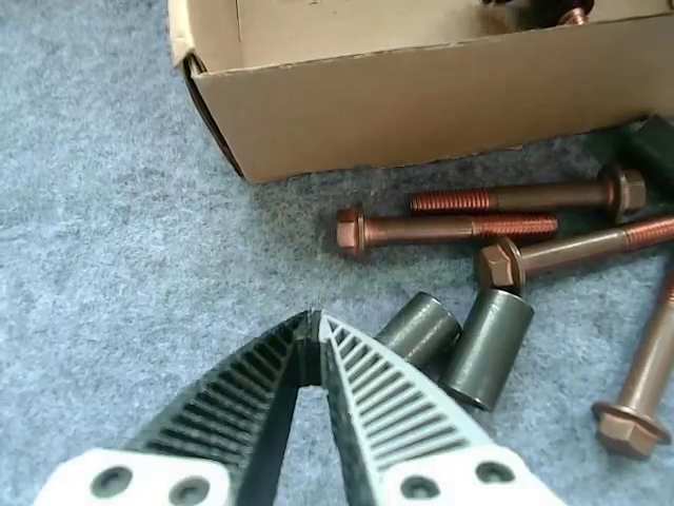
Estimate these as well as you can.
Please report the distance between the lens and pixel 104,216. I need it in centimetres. It's about 18 cm away.
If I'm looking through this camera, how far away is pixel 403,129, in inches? Pixel 403,129 sits about 6 in away.
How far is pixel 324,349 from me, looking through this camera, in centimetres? Depth: 11 cm.
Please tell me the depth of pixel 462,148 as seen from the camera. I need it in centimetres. I'd say 16 cm.
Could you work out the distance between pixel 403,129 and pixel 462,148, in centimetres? Just about 3 cm.
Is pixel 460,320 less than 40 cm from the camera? yes
